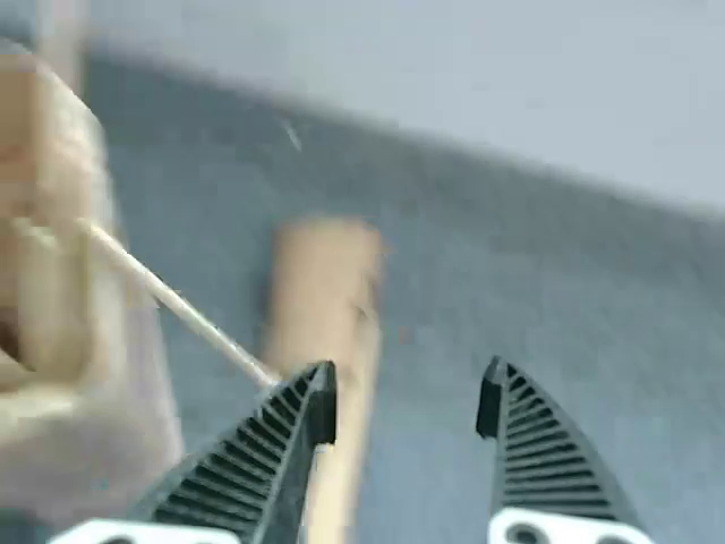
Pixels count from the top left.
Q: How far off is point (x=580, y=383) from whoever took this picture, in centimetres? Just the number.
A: 35.1
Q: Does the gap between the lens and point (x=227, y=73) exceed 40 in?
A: Nope.
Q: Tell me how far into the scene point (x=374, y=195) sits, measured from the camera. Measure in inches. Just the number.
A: 17.0
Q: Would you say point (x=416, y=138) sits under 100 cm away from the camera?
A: Yep.
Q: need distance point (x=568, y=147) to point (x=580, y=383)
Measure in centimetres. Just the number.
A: 22.1
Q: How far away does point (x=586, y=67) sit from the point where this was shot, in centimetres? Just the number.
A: 40.6
